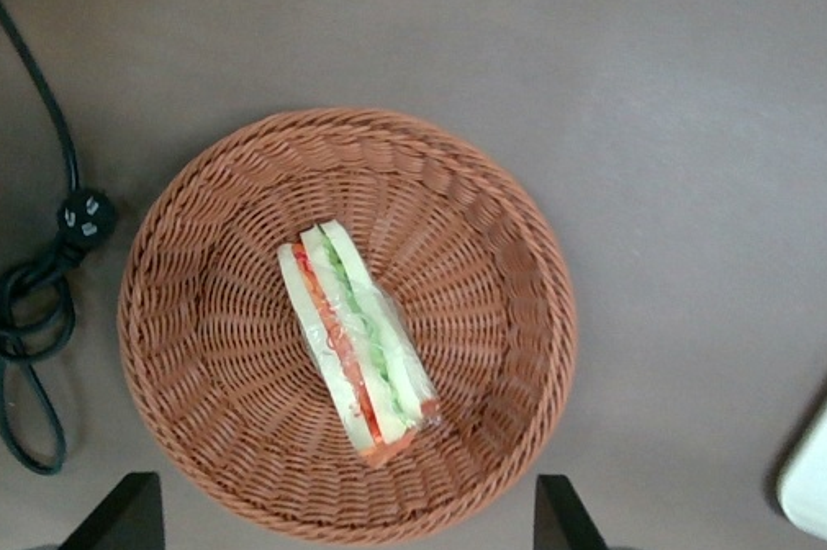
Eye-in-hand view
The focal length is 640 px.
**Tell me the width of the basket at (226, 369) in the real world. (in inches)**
11.4

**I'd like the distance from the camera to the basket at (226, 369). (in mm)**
455

